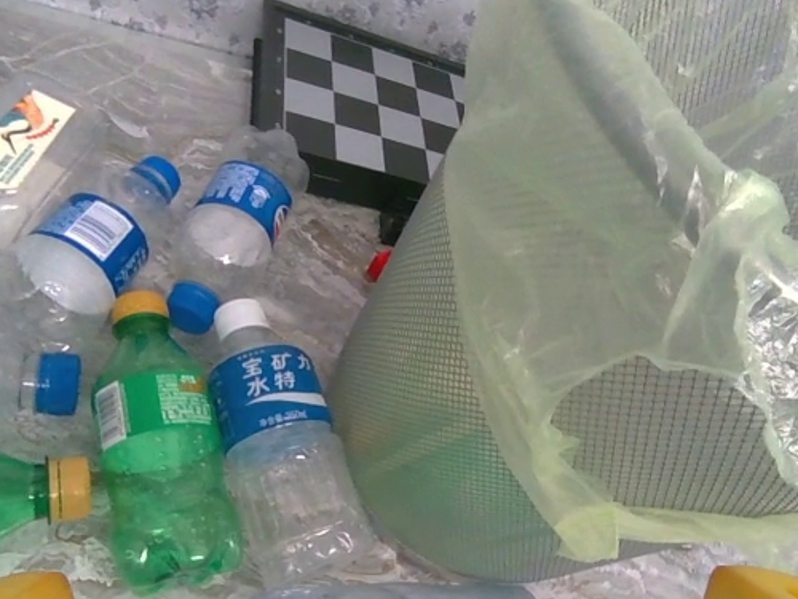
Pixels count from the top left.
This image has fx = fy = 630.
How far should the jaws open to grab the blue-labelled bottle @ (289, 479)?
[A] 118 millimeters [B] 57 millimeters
[B] 57 millimeters
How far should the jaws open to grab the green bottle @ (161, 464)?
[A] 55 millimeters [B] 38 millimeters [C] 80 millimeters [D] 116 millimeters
[A] 55 millimeters
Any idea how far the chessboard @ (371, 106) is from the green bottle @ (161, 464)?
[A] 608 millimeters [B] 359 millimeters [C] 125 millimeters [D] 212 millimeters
[B] 359 millimeters
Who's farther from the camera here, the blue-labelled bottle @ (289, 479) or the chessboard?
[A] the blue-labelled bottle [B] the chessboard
[B] the chessboard
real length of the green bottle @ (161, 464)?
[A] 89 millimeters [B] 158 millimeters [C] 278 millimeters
[B] 158 millimeters
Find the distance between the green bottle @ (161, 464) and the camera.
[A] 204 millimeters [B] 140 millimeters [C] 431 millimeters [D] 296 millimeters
[D] 296 millimeters
